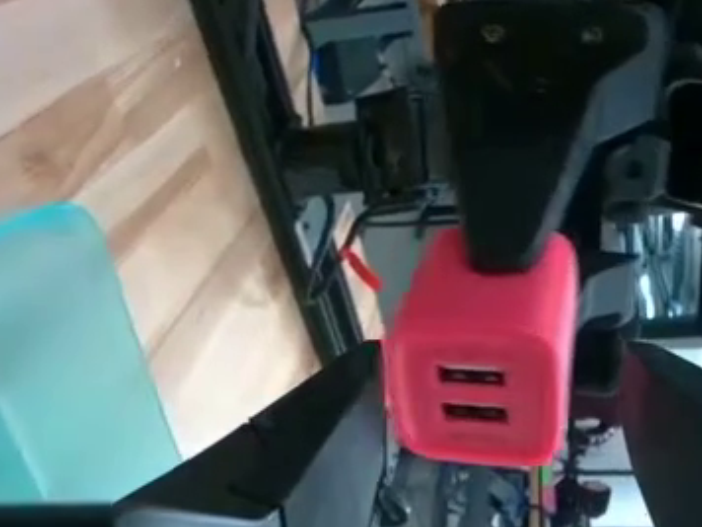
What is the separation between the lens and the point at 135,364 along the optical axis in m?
0.266

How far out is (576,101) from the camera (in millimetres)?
143

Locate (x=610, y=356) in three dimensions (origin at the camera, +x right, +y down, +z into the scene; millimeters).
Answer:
(97, 35, 228)

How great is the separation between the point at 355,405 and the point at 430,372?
0.033 metres

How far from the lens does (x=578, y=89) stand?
146 millimetres

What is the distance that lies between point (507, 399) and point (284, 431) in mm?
51

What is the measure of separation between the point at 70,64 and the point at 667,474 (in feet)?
1.107

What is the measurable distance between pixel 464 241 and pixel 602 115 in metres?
0.053

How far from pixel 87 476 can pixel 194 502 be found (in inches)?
11.87

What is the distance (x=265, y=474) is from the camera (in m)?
0.065

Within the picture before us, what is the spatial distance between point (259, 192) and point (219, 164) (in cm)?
5.4

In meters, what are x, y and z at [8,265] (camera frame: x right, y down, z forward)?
(-0.143, 0.001, 0.299)

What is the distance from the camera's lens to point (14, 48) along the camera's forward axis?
31.0cm

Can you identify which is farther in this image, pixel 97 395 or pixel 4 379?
pixel 97 395

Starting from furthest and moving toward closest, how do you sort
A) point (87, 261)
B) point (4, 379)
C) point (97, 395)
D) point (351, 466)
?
point (97, 395) > point (4, 379) > point (87, 261) > point (351, 466)

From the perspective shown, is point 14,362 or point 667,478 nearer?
point 667,478

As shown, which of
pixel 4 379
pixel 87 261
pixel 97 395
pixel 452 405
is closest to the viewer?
pixel 452 405

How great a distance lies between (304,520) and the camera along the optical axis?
64 mm

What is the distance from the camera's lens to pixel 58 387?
318 mm

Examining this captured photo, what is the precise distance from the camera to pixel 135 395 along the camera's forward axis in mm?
268

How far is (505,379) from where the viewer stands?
0.110 m

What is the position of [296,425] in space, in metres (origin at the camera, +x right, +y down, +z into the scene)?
(-0.006, 0.019, 0.076)

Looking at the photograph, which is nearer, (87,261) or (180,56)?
(87,261)
